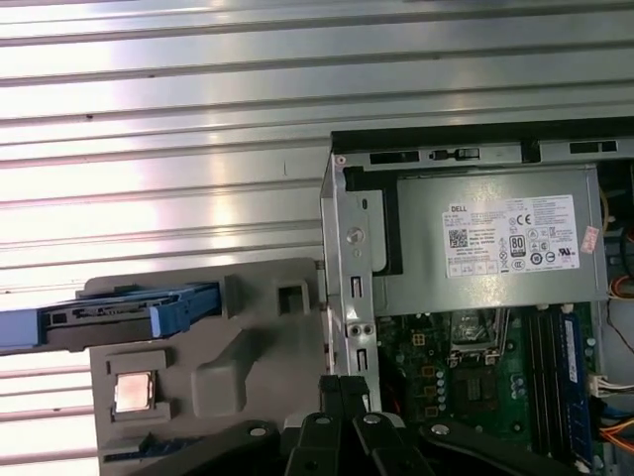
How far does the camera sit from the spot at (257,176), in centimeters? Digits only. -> 38.2
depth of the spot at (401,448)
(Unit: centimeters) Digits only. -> 9.7
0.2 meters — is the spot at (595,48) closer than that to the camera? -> No
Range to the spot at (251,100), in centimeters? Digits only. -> 38.5
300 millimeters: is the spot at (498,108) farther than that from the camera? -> Yes
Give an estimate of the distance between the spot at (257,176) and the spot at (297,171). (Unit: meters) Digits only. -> 0.040
